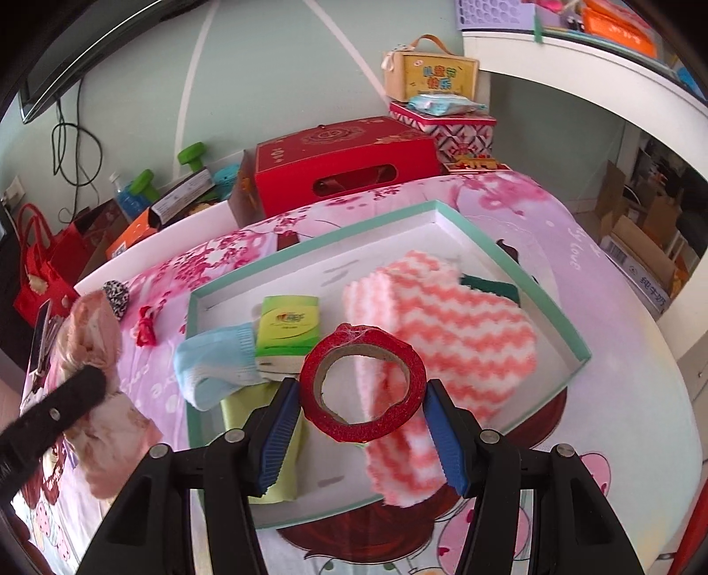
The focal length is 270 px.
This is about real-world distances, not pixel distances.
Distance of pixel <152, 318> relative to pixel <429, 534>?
358 mm.
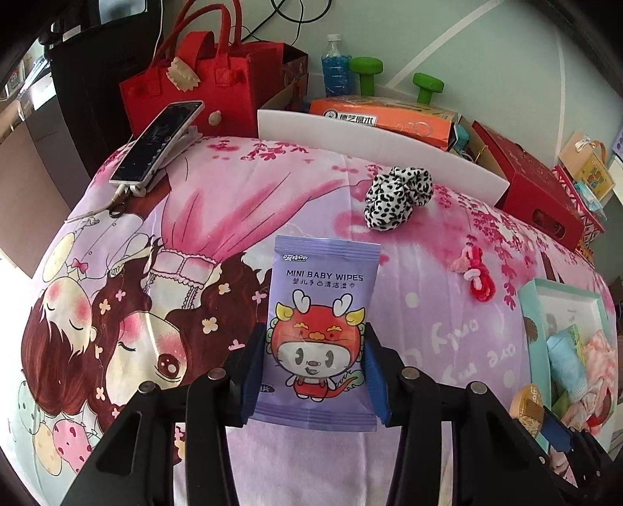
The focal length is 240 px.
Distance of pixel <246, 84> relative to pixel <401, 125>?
230 mm.
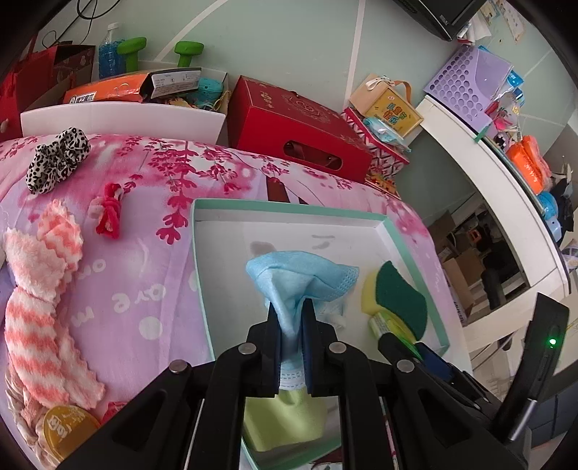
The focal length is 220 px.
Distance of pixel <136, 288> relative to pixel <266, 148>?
341 mm.
